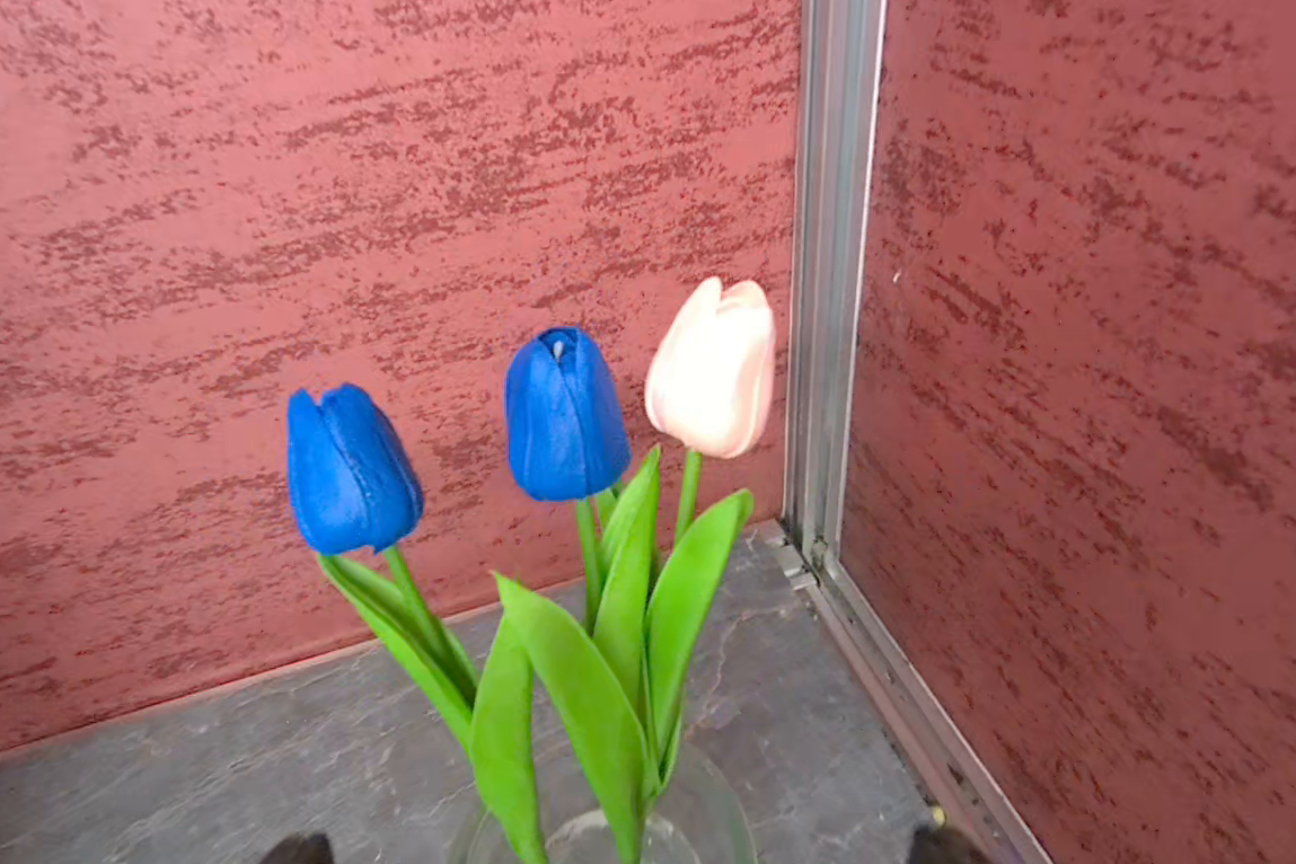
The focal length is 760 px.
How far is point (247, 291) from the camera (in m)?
0.406
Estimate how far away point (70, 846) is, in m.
0.443
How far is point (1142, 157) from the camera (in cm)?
27.1
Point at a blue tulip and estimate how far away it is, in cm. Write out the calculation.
Location: (354, 486)
Opposite edges: (288, 477), (408, 462)
Size in pixels = √((408 − 288)² + (477 − 462)²) = 121 px
Actual size ≈ 3.0 cm
Distance from the camera = focal length × actual size ÷ size in pixels = 760 × 3.0 ÷ 121 = 18.8 cm
